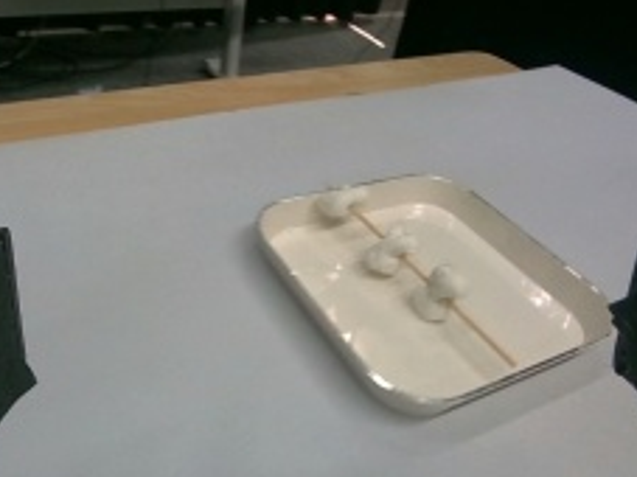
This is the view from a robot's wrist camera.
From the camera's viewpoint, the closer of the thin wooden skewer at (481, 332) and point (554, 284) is the thin wooden skewer at (481, 332).
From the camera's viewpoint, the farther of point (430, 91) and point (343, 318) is point (430, 91).
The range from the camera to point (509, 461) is 25.7 cm.
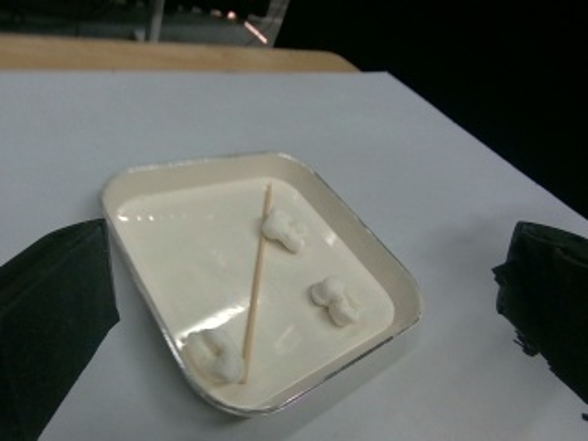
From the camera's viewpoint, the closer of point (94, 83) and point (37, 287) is point (37, 287).
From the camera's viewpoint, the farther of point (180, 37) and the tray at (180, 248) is point (180, 37).
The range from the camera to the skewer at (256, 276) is 22.0 cm.
